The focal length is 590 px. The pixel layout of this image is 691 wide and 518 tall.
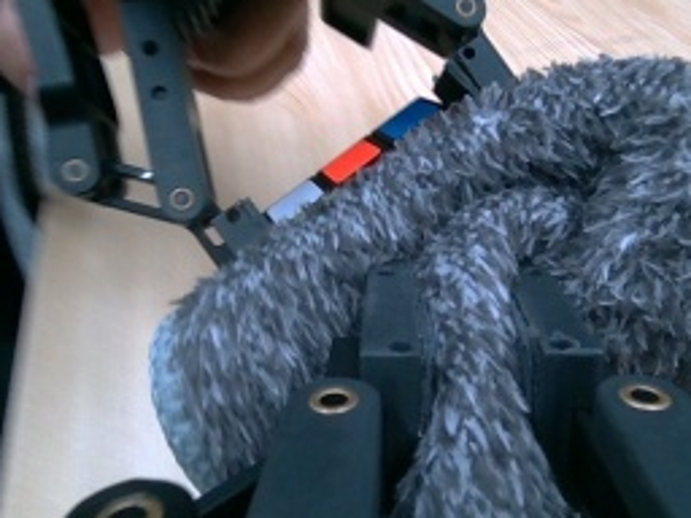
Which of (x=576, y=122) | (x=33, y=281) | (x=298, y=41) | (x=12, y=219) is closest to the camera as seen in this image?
(x=576, y=122)

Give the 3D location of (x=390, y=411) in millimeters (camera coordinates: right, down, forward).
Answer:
(6, 19, 71)

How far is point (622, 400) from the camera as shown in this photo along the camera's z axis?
64mm

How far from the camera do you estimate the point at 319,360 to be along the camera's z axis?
0.273ft

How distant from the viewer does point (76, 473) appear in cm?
21.1

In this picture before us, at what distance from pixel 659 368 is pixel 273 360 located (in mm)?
55

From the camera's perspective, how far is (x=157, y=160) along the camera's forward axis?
0.423 ft

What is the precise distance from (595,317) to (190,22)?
11.0cm

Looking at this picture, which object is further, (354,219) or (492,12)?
(492,12)

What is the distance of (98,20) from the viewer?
0.516ft

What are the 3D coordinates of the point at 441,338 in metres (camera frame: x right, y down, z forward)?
(0.013, 0.010, 0.076)

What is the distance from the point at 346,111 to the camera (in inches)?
13.64

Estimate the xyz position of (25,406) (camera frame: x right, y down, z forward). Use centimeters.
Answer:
(-11.8, 5.5, 23.1)

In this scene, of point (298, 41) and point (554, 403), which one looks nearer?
point (554, 403)

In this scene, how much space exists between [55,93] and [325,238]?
0.237ft

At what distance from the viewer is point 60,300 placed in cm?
26.6

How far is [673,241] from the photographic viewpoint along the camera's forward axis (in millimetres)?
78

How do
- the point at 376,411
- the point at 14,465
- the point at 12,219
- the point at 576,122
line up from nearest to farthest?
the point at 376,411, the point at 576,122, the point at 14,465, the point at 12,219

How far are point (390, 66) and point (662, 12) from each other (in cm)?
21.4

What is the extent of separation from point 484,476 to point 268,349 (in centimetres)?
3.5

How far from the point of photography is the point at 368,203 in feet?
0.304

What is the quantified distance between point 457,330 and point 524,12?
409 mm

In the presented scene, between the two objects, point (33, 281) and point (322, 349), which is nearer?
point (322, 349)
